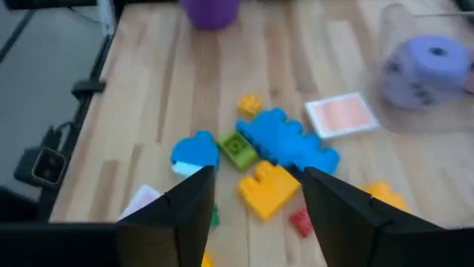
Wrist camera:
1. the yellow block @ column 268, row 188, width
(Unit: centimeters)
roughly 6.6 cm
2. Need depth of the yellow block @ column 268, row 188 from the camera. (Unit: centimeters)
That's 30.3 cm.
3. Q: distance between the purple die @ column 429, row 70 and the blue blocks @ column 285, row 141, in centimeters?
21.1 cm or so.
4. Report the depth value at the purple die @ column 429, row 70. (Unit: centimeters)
It's 31.6 cm away.
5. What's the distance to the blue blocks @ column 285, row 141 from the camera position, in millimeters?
It's roughly 335 mm from the lens.
